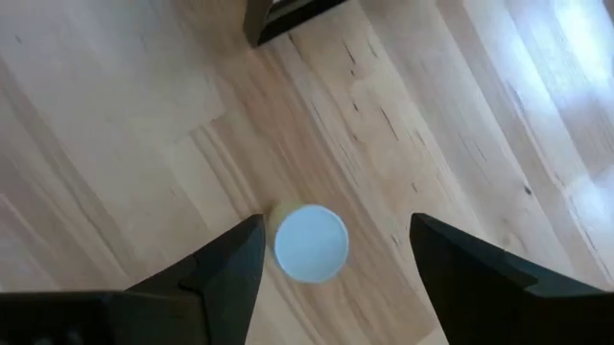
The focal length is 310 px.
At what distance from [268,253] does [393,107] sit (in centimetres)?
10.6

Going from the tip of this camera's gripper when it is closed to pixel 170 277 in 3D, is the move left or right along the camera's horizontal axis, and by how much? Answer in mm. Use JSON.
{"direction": "left", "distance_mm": 40}

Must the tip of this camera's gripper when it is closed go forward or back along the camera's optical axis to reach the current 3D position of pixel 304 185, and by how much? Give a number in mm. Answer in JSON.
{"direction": "forward", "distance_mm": 56}

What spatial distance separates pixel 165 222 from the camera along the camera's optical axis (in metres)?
0.15

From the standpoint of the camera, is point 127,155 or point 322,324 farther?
point 322,324

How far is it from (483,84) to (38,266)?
253mm

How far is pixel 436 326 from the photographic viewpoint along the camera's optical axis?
0.18 metres

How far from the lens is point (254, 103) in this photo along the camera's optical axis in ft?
0.52

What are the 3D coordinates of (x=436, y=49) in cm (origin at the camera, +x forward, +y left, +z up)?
(18.0, -7.2, 7.3)

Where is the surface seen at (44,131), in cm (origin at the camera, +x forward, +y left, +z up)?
(14.0, 12.2, 1.9)

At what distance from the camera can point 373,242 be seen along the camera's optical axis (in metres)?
0.17

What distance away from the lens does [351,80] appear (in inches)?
6.67

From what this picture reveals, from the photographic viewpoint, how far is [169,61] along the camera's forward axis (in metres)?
0.15

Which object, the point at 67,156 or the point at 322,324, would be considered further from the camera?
the point at 322,324

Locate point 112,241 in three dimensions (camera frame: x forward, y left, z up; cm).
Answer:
(14.6, 9.5, -3.2)

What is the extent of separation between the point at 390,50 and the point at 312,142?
2.73 inches

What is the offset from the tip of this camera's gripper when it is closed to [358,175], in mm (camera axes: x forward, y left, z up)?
(62, -14, 17)

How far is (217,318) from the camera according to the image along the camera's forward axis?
0.06 metres

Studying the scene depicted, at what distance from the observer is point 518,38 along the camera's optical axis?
0.19m

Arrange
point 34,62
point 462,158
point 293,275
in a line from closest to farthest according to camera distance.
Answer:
point 293,275
point 34,62
point 462,158

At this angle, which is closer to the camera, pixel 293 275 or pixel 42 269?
pixel 293 275

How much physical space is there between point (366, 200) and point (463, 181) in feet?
0.21

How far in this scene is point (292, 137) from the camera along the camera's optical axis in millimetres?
163

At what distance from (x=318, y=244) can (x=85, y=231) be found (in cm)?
11.6

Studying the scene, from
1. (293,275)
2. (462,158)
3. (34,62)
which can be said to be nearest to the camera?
(293,275)

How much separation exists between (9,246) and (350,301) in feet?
0.54

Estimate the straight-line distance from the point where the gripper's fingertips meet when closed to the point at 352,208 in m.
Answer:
0.06
